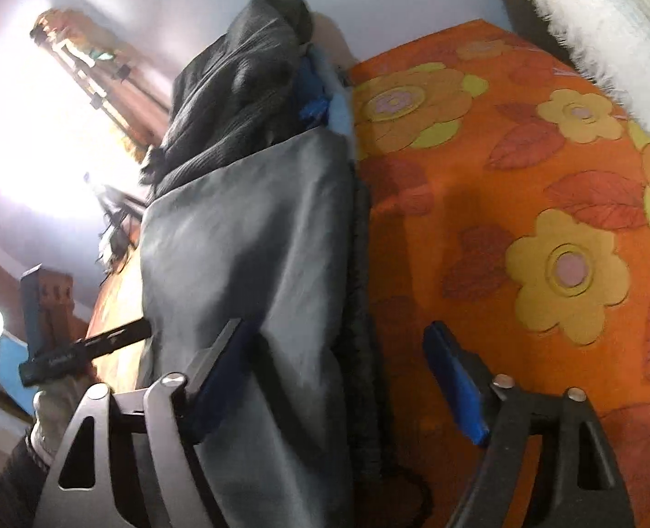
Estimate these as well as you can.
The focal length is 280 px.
what is distance of pixel (400, 225) to the camera
Roughly is fine.
150 millimetres
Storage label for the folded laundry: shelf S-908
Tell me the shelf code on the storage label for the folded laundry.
Shelf S-908
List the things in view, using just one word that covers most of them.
Fabrics
For this image, determine the depth of the point @ (250, 255). Roughly is fine.
134 millimetres
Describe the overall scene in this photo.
A pile of grey and dark fabric lies beside an orange cloth printed with yellow flowers and reddish leaves. Black gripper jaws reach in from the bottom, and a hand in a pale glove is at the lower left. A bright light glares in the upper left, and the view is tilted.
Estimate how far from the lens pixel (261, 370) is. Roughly is fine.
110 millimetres
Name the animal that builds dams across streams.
The beaver
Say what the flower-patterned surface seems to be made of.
It seems to be made of woven fabric.
Relative to the camera, is pixel (107, 245) nearer than pixel (511, 279)? (yes/no)
no
